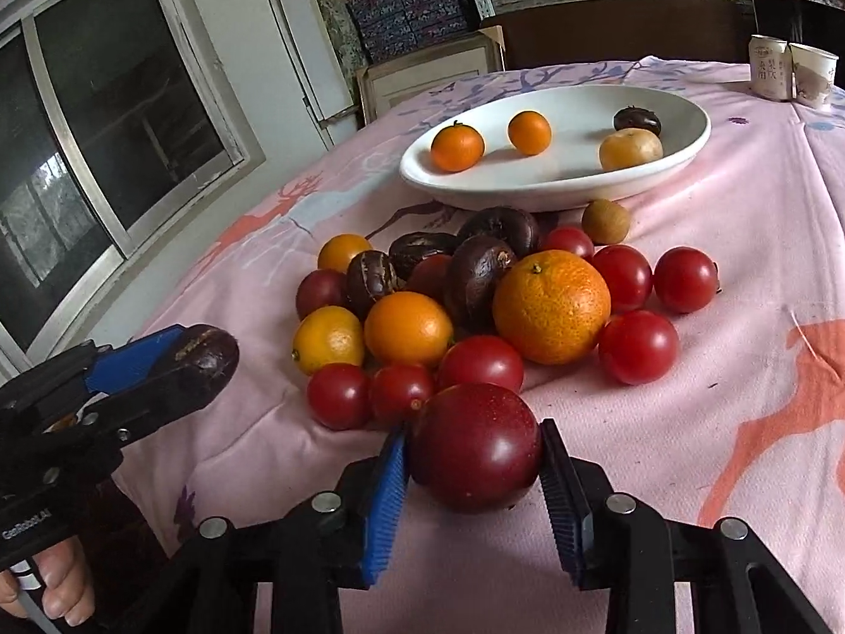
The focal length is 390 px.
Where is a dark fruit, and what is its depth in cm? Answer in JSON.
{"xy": [474, 447], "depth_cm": 10.1}
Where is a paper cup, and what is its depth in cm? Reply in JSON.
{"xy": [765, 85], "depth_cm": 32.6}
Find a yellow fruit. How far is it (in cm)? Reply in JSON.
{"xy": [330, 335], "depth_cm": 16.9}
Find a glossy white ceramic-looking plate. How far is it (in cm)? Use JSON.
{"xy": [569, 115], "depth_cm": 34.8}
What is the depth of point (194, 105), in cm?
94.8
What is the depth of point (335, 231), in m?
0.322
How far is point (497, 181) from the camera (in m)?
0.284
